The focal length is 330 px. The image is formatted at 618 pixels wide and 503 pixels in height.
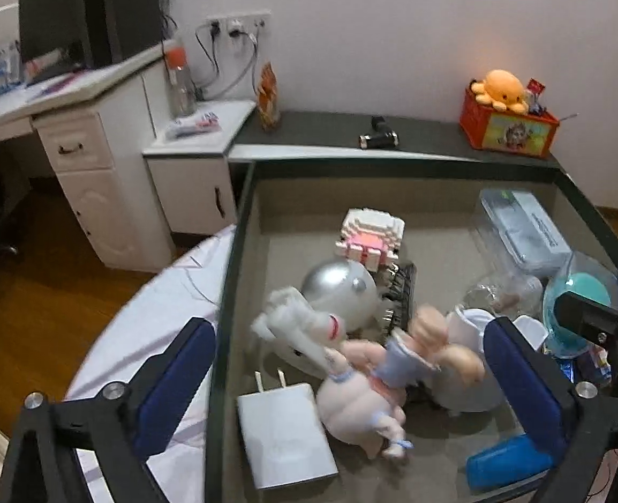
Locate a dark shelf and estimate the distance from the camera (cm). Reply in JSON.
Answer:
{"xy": [409, 134], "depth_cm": 103.1}

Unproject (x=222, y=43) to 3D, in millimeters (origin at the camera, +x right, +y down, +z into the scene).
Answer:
(-336, -738, 999)

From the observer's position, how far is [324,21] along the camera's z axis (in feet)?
3.038

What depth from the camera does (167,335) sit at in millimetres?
199

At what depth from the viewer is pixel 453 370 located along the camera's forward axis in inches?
5.09

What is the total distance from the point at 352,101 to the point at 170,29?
0.771m

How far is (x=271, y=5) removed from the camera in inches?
35.31

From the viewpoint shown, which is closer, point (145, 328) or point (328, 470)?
point (328, 470)

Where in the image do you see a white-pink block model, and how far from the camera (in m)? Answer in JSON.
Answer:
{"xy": [373, 230], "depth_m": 0.222}

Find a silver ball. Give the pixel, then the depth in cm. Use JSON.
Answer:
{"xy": [338, 291], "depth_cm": 16.6}

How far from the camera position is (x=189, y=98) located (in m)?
1.067

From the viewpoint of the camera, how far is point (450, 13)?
832 millimetres

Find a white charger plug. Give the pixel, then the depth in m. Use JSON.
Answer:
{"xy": [285, 436], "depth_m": 0.136}

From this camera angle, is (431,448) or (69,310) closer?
(431,448)

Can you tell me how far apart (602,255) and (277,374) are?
0.256m

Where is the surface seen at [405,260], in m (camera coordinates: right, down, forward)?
(0.071, 0.007, 0.237)

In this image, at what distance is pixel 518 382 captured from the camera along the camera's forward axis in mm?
77

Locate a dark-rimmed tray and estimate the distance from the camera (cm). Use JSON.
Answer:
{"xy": [226, 302], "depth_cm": 15.9}

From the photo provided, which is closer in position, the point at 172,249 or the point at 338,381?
the point at 338,381

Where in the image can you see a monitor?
(65, 23)

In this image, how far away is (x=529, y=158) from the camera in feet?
3.079

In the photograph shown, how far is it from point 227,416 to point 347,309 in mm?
78

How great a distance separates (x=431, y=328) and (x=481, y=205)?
6.23 inches
